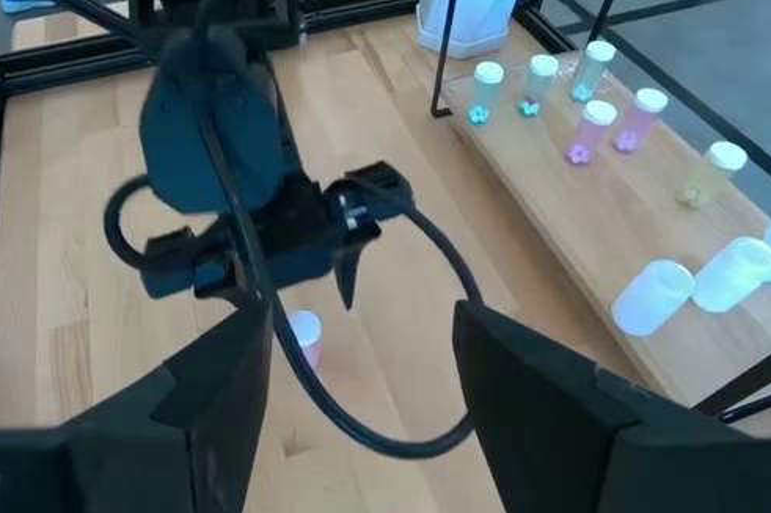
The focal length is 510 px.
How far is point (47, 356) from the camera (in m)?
0.45
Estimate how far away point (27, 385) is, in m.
0.43
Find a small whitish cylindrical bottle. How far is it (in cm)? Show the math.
Position in the image: (723, 162)
Endpoints: (687, 206), (735, 145)
Size in the image = √((735 − 687)² + (206 − 145)²) = 78 px
Actual size ≈ 6.4 cm
Depth = focal length × actual size ÷ size in the image = 510 × 6.4 ÷ 78 = 41.8 cm
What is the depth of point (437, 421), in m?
0.40
